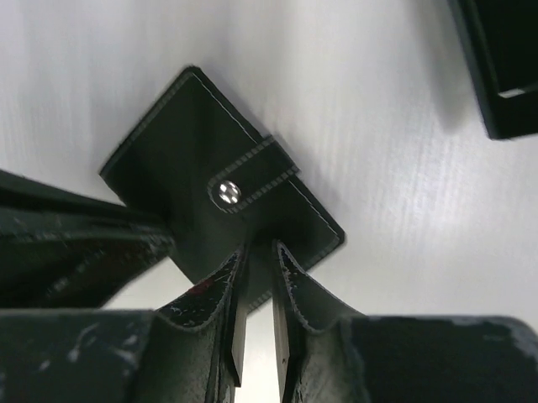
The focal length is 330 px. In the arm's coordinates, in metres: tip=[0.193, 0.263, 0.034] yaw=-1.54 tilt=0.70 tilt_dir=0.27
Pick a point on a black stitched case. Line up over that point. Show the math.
Black stitched case: at (193, 143)
Spot straight below the gripper: (264, 243)
Offset right in the picture ≈ -0.034 m
Offset up in the picture ≈ 0.046 m
Picture right, in the arm's axes = (cos(yaw), sin(yaw)) = (cos(-1.54), sin(-1.54)) = (0.031, -1.000)
Picture up, in the arm's axes = (-sin(yaw), cos(yaw)) = (1.000, 0.031)
Move = offset right × picture right + offset up × picture up = -0.034 × (0.031, -1.000) + 0.046 × (1.000, 0.031) = (0.045, 0.035) m
New position = tip + move = (0.193, 0.263) + (0.045, 0.035) = (0.238, 0.298) m
Distance to move = √(0.045² + 0.035²) = 0.057 m
Already lined up (within 0.02 m)? 0.057 ≥ 0.02, so no
